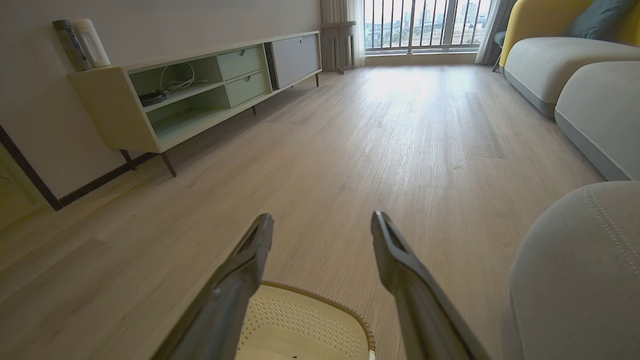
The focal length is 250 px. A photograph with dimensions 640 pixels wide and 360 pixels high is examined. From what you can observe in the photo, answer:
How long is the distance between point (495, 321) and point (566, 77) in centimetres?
140.0

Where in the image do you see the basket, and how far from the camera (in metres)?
(300, 319), 0.438 metres

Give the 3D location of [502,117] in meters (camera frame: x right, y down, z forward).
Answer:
(1.113, -0.379, 1.472)

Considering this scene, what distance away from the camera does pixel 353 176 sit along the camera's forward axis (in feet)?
3.574

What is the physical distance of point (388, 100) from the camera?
6.574ft

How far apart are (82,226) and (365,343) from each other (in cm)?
120.9

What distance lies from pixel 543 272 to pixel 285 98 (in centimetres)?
235.3

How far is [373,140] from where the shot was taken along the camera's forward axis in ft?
4.505

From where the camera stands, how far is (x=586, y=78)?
1017 mm

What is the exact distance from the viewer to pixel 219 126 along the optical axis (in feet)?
6.153

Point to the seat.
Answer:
(575,274)

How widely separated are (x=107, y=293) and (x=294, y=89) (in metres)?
2.409

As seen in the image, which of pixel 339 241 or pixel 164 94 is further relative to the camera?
pixel 164 94

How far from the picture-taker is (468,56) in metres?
3.002

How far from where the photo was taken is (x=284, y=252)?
756mm

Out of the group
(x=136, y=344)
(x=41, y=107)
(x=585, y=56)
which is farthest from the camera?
(x=585, y=56)

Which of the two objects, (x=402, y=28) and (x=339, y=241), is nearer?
(x=339, y=241)

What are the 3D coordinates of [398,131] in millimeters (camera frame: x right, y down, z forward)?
(473, -287, 1462)

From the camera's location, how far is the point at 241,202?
1.007m
